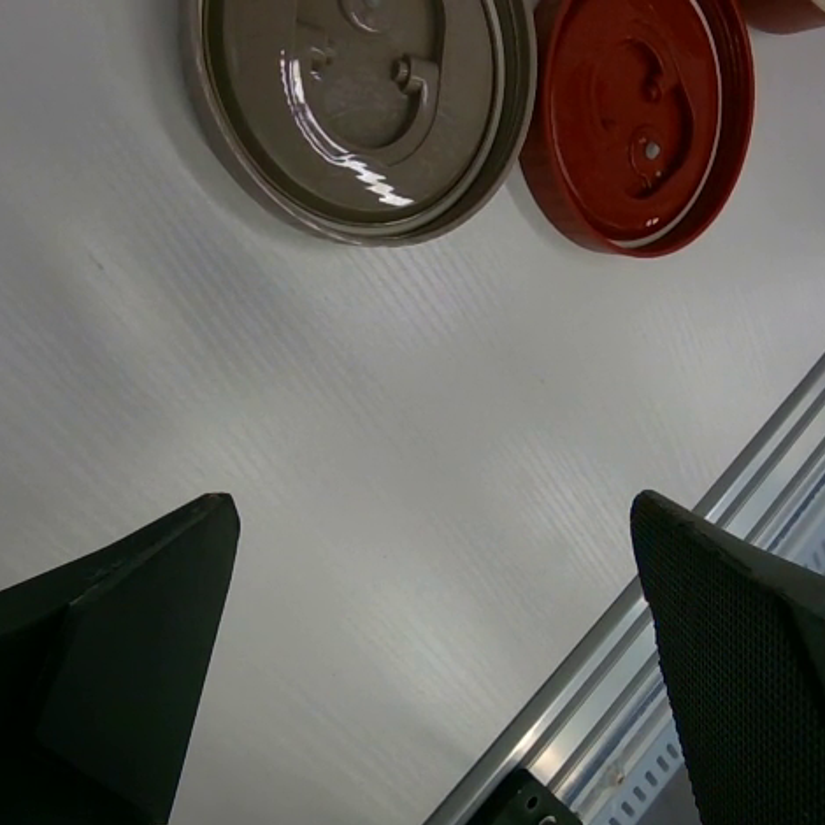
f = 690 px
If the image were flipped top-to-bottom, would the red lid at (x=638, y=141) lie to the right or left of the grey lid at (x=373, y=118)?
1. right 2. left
1.
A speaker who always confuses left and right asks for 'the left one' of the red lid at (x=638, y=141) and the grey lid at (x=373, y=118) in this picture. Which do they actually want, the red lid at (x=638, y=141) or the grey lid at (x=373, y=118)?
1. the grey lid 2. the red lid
2.
